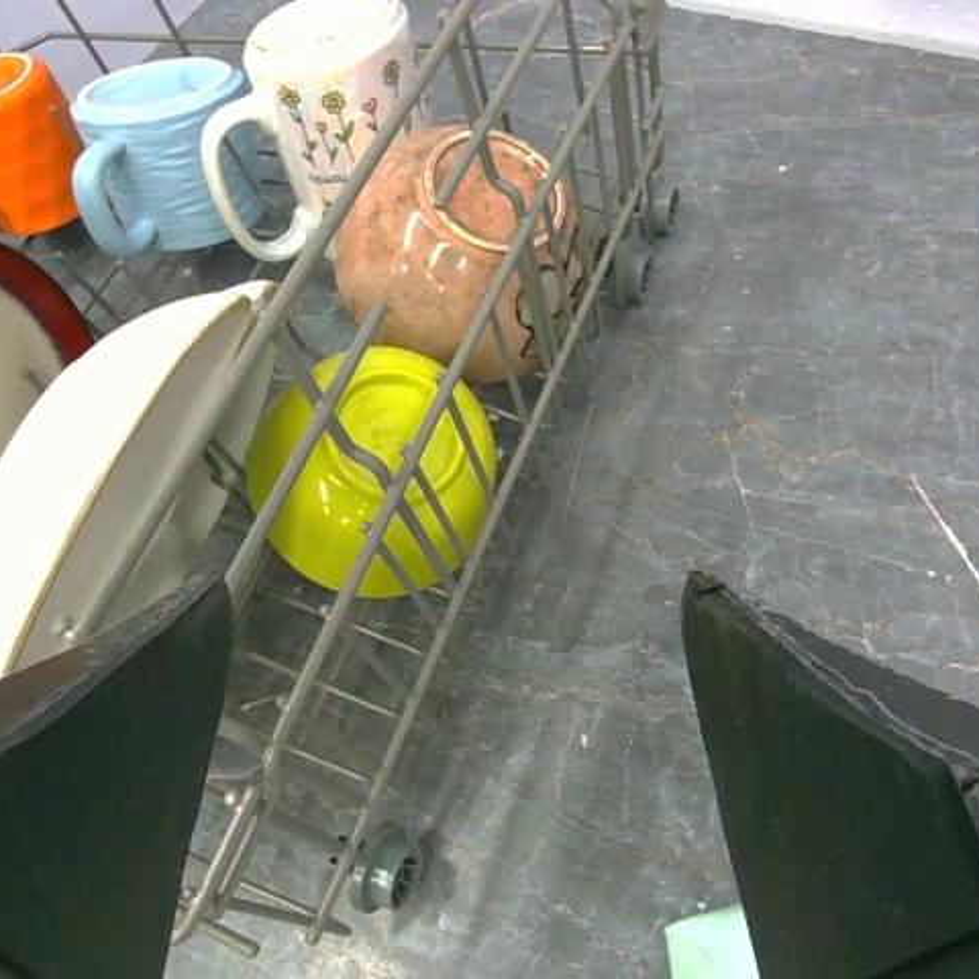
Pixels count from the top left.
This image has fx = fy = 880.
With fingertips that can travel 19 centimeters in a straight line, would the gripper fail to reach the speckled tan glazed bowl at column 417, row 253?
Yes
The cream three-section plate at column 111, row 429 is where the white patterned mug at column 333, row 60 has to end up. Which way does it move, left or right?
left
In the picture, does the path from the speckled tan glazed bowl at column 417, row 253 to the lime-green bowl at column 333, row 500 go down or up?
down
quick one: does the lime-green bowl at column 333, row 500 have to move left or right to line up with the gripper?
right
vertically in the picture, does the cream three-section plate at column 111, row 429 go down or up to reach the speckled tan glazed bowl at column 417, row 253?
up
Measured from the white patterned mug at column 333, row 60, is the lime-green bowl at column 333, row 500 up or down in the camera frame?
down
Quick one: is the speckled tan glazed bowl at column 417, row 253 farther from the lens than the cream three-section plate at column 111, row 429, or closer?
farther
